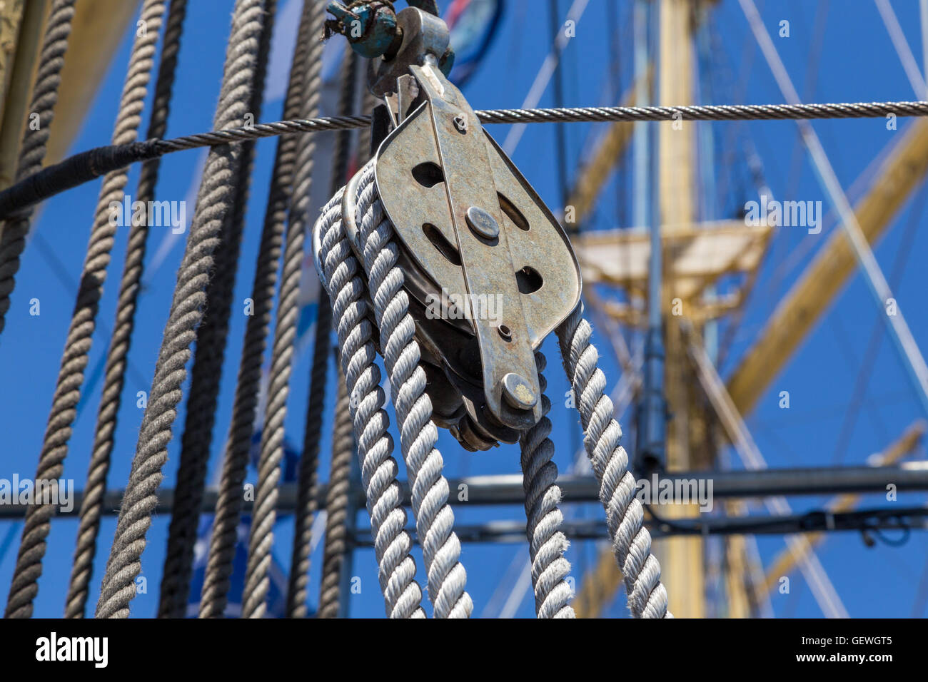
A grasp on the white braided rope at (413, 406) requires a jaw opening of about 2cm.
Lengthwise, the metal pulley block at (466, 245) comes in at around 33cm.
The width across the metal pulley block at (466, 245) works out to 15cm.
